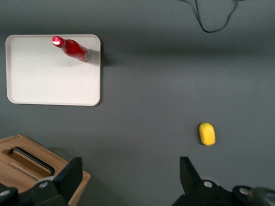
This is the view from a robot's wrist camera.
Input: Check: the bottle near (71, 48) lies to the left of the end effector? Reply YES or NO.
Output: YES
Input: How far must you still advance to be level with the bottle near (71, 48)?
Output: 365 millimetres
